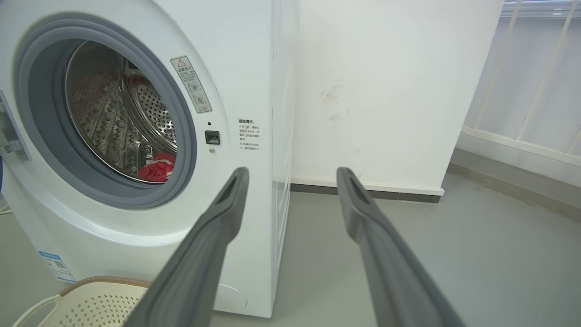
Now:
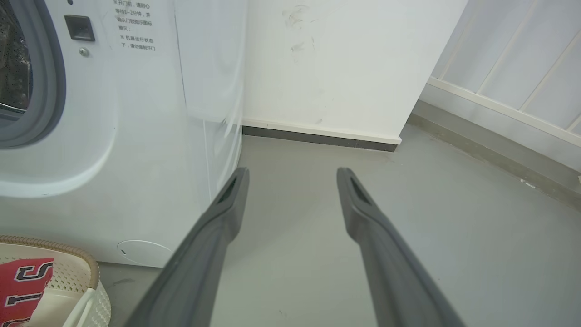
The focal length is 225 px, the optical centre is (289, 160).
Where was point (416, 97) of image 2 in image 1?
[452, 147]
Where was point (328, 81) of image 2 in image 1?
[364, 141]
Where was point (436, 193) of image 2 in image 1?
[488, 244]
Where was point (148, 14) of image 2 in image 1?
[257, 131]
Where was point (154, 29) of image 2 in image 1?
[260, 139]
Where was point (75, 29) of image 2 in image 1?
[209, 138]
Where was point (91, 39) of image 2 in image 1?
[218, 143]
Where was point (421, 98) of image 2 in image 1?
[460, 147]
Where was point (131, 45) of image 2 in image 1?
[245, 147]
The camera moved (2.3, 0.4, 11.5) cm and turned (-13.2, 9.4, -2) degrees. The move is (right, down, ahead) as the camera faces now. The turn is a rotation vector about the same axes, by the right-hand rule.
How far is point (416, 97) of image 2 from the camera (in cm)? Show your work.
Match in image 1: (452, 147)
Lens distortion: small
Corrected for the turn = (452, 147) rotated by (13.2, -9.4, 2) degrees = (407, 102)
Disparity in x = 407 - 416 = -9 px, too small to triangulate
Estimated depth: about 87.7 cm
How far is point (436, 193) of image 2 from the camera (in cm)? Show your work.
Match in image 1: (488, 244)
Lens distortion: too large to triangulate
Estimated depth: about 84.6 cm
